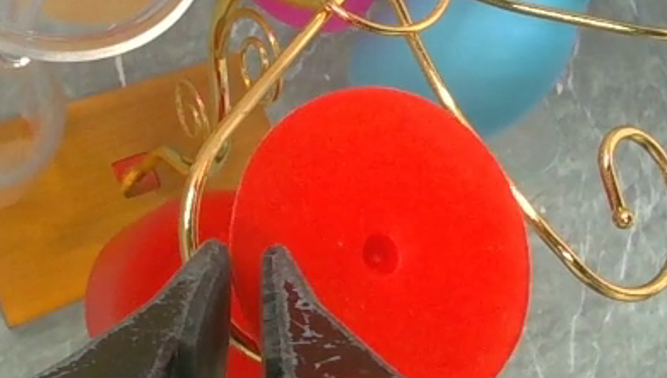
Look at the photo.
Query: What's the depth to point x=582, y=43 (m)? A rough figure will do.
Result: roughly 0.72 meters
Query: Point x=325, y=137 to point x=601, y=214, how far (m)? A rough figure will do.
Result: roughly 0.57 meters
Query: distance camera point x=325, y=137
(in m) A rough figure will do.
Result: roughly 0.16 meters
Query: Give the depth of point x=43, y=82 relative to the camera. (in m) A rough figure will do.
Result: roughly 0.47 meters
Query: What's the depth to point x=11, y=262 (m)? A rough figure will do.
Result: roughly 0.42 meters
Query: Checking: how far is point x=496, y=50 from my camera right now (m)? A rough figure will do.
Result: roughly 0.32 meters
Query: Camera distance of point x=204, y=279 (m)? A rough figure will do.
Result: roughly 0.12 meters
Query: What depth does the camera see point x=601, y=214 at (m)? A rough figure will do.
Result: roughly 0.68 meters
